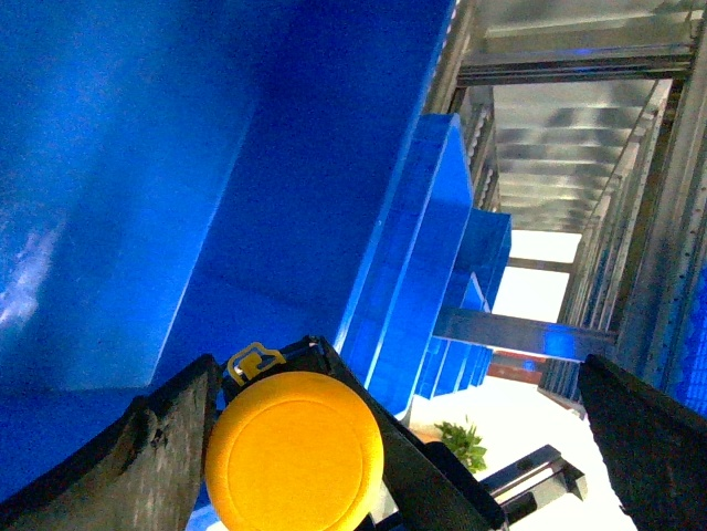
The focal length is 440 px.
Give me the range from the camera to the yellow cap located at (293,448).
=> 9.9 centimeters
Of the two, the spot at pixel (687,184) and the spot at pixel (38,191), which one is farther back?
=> the spot at pixel (687,184)
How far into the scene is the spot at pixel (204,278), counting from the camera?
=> 35.1 centimeters
